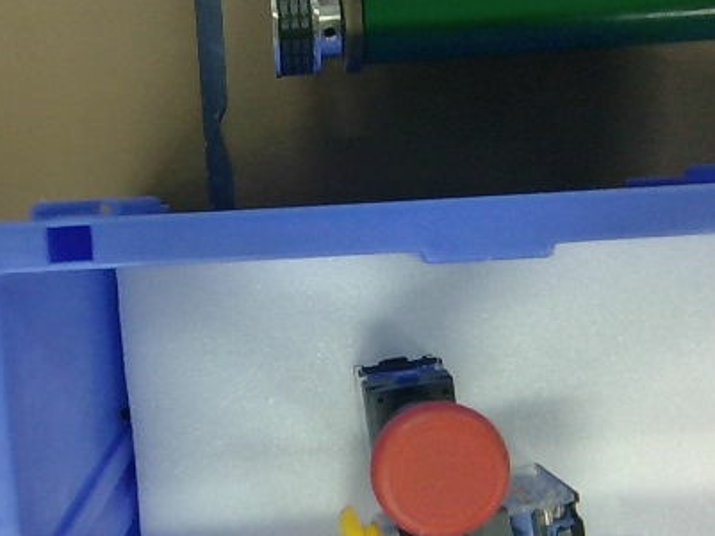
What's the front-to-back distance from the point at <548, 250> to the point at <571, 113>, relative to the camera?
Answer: ~5.4 in
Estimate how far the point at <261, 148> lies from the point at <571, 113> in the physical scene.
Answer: ~4.8 in
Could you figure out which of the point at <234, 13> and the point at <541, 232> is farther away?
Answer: the point at <234, 13>
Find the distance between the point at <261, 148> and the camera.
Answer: ~12.6 in
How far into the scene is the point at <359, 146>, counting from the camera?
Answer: ~12.8 in
